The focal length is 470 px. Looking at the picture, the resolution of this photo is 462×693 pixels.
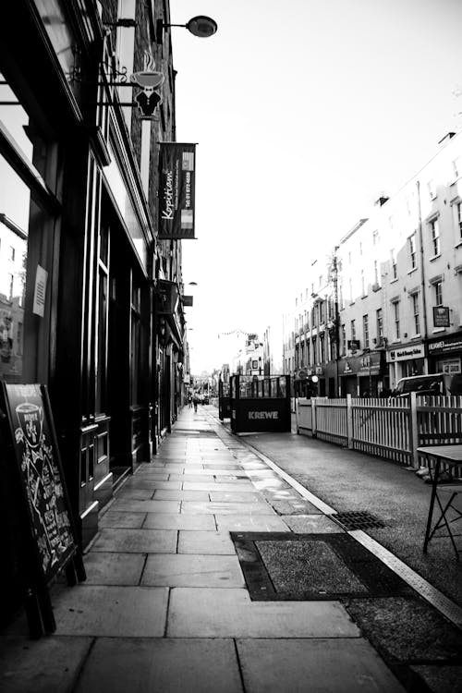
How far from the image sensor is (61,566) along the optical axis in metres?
2.90

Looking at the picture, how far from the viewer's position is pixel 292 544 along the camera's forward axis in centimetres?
437

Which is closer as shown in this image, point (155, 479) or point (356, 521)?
point (356, 521)

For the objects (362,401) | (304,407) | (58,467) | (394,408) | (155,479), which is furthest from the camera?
(304,407)

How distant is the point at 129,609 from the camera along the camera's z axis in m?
3.02

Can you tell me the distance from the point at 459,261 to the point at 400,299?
244 inches

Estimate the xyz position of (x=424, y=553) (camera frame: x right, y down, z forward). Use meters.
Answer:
(1.68, 1.81, 4.11)

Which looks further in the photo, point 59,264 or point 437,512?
point 437,512

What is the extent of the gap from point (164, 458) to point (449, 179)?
2027cm

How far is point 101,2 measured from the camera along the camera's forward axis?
18.1 feet

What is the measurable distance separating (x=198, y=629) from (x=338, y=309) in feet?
124

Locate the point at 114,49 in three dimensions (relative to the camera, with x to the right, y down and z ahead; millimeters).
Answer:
(-1444, -3669, 5832)

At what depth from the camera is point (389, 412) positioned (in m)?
9.73

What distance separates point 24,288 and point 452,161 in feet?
78.2

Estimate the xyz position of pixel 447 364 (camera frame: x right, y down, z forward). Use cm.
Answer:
(1049, 87, 2286)

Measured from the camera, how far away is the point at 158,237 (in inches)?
467

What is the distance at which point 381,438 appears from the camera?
10.2 meters

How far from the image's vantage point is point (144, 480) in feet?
24.9

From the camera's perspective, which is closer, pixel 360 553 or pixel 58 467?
pixel 58 467

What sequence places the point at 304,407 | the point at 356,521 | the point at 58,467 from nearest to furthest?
the point at 58,467 → the point at 356,521 → the point at 304,407

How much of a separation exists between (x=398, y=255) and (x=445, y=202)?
5362 millimetres

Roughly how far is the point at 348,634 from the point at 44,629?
173cm

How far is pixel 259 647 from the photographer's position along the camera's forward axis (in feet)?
8.46
